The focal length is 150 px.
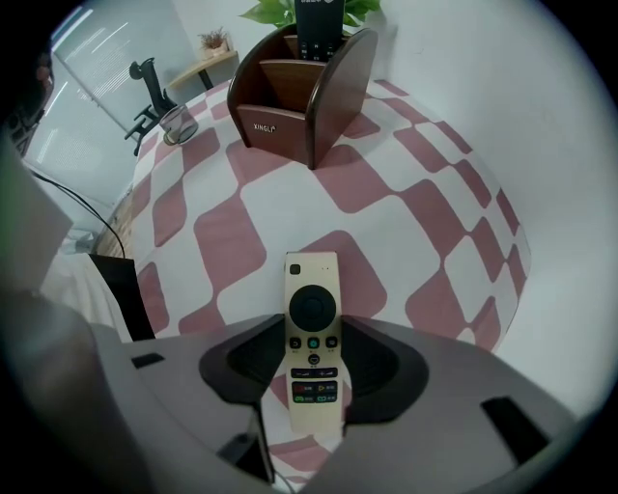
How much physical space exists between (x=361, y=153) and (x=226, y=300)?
0.714ft

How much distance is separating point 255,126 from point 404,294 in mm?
226

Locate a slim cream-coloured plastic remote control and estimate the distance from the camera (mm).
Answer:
[312,309], 101 mm

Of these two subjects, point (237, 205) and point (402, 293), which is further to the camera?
point (237, 205)

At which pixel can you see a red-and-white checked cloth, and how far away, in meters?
(415, 207), 0.139 meters

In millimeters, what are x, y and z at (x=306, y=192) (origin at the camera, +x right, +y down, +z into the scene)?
(-5, -54, 144)

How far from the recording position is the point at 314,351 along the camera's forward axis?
3.75 inches

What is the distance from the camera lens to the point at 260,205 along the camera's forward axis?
0.463 ft

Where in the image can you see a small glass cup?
(179,123)

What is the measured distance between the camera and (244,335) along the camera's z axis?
0.211 feet

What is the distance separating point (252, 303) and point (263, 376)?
64mm

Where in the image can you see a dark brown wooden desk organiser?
[305,96]

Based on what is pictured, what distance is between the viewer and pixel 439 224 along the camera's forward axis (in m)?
0.135

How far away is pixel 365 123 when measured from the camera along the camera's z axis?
0.169 meters

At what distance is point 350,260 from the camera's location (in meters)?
0.128

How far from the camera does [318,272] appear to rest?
0.369 ft

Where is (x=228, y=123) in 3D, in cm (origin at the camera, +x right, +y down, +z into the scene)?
(-13.4, -19.6, 17.6)

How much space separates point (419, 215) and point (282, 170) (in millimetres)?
159

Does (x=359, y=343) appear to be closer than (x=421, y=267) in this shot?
Yes

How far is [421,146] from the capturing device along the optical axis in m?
0.163
